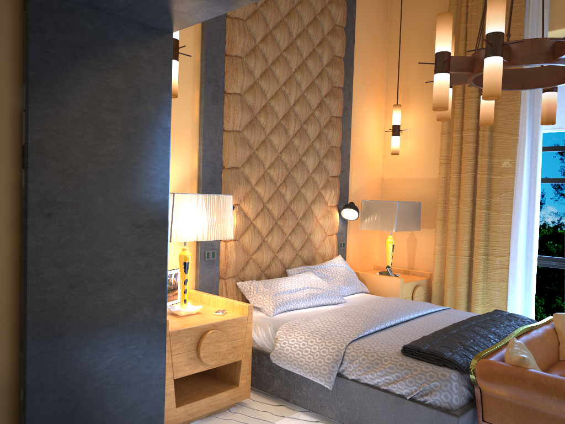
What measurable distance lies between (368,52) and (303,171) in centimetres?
175

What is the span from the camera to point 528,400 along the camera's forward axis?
2.38m

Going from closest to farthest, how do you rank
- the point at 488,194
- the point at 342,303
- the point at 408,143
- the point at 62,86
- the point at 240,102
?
1. the point at 62,86
2. the point at 240,102
3. the point at 342,303
4. the point at 488,194
5. the point at 408,143

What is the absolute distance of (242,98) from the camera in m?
3.93

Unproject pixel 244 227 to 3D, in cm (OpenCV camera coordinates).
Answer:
(-31, 4, 401)

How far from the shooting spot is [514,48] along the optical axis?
99.8 inches

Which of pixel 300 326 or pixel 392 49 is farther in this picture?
pixel 392 49

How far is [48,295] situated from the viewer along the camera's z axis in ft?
5.84

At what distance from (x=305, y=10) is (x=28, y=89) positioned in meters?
3.24

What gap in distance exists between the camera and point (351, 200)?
5.22 meters

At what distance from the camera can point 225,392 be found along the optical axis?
3.16m

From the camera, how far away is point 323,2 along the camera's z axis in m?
4.57

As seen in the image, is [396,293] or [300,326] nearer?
[300,326]

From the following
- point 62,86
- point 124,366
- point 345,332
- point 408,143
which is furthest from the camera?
point 408,143

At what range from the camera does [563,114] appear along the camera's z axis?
4.53m

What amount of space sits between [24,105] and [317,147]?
3.20 meters

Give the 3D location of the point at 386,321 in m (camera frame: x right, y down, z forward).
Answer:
(0.73, 0.70, 3.43)

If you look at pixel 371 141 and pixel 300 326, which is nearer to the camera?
pixel 300 326

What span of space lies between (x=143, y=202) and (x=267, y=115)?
2278 mm

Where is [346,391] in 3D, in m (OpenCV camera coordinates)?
(0.39, 1.03, 2.97)

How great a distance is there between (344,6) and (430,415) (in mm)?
3821

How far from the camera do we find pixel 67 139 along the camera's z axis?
1.80 m

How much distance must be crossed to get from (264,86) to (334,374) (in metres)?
2.39
